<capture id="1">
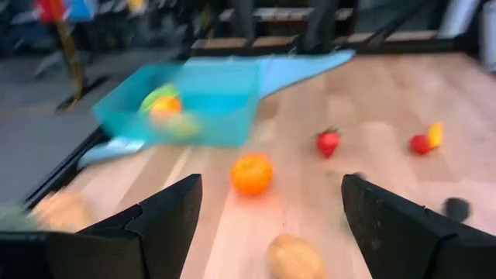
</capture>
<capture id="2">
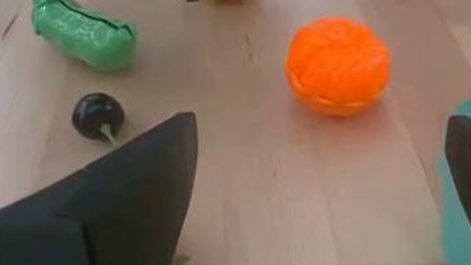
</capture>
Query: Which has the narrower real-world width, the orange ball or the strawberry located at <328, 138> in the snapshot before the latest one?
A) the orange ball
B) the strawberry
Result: B
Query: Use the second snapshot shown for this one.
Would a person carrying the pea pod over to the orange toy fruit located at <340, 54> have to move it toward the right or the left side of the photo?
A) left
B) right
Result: B
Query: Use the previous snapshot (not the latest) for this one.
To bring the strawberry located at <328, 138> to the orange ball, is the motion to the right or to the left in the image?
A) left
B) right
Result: A
